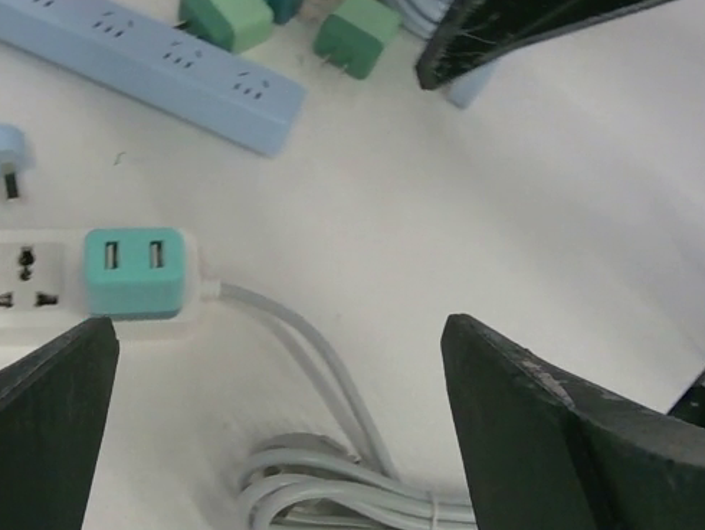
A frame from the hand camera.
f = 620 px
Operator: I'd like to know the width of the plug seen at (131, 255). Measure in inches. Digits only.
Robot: 1.6
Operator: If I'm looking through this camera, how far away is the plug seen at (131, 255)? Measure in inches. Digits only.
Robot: 9.9
